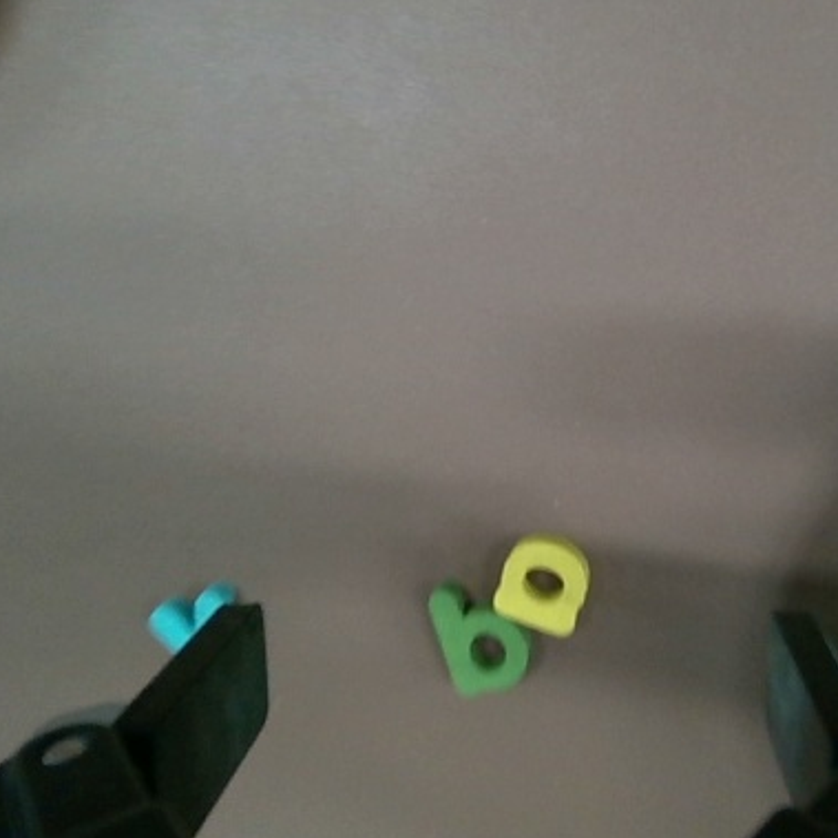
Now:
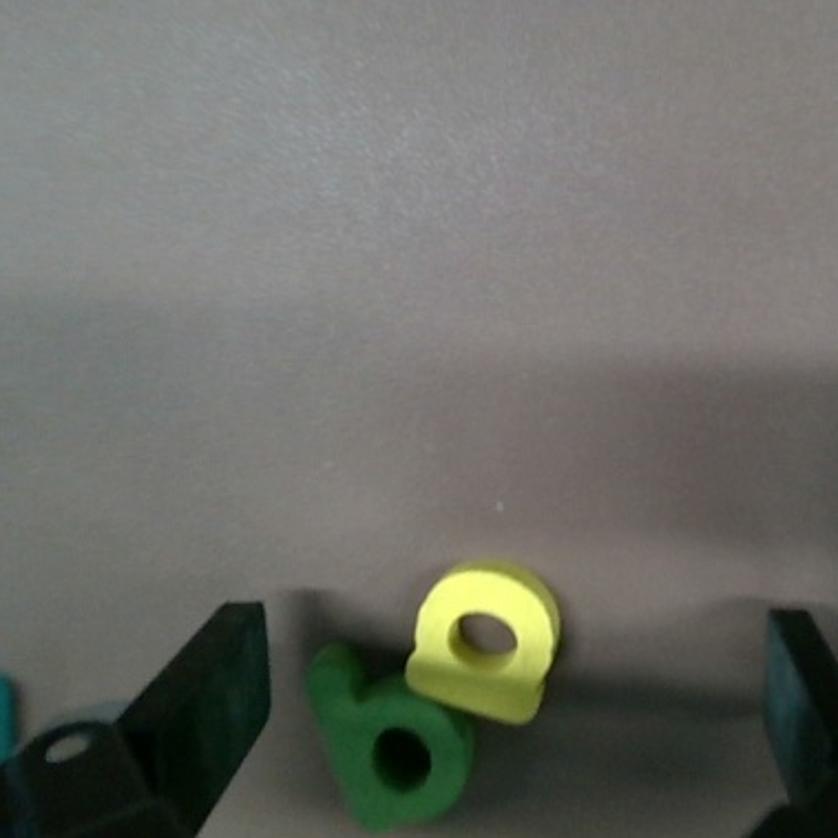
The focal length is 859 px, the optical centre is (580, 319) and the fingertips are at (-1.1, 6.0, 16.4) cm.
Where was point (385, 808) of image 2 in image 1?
[477, 680]
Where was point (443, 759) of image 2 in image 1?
[513, 653]
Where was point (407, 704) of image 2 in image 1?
[493, 619]
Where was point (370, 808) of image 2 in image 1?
[467, 680]
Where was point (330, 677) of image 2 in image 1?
[446, 598]
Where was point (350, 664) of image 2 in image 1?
[457, 593]
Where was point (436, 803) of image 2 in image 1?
[509, 679]
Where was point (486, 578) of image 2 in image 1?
[544, 547]
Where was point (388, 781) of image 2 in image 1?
[479, 665]
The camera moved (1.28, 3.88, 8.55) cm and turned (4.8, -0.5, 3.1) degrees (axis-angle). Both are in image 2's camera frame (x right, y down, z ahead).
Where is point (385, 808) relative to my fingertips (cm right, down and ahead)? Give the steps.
Same point in image 1: (477, 680)
Lens distortion: small
Corrected for the turn = (477, 680) rotated by (-4.8, 0.5, -3.1) degrees = (503, 773)
Shift in x = 503 - 385 = 118 px
Pixels from centre = 503 - 580 = -77 px
Depth = (focal length · move right - pixels from centre · move ahead) / shift = (859 · 1.28 - (-77) · 8.55) / 118 = (1099.52 - (-658.35)) / 118 = 1757.87 / 118 = 14.9 cm
Right of the camera = (x - centre x) · depth / focal length = (385 - 580) · 14.9 / 859 = -3.4 cm
Down from the camera = (y - centre y) · depth / focal length = (808 - 319) · 14.9 / 859 = 8.5 cm
Offset = (right, down, depth) - fingertips = (-3.4, 8.5, 14.9) - (-1.1, 6.0, 16.4) = (-2.3, 2.5, -1.5) cm
Would closing now pinch that exact spot? no
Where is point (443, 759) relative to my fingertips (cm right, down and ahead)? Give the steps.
Same point in image 1: (513, 653)
Lens distortion: small
Corrected for the turn = (513, 653) rotated by (-4.8, 0.5, -3.1) degrees = (539, 742)
Shift in x = 539 - 443 = 96 px
Pixels from centre = 539 - 580 = -41 px
Depth = (focal length · move right - pixels from centre · move ahead) / shift = (859 · 1.28 - (-41) · 8.55) / 96 = (1099.52 - (-350.55)) / 96 = 1450.07 / 96 = 15.1 cm
Right of the camera = (x - centre x) · depth / focal length = (443 - 580) · 15.1 / 859 = -2.4 cm
Down from the camera = (y - centre y) · depth / focal length = (759 - 319) · 15.1 / 859 = 7.7 cm
Offset = (right, down, depth) - fingertips = (-2.4, 7.7, 15.1) - (-1.1, 6.0, 16.4) = (-1.3, 1.7, -1.3) cm
Would closing now pinch that exact spot? maybe
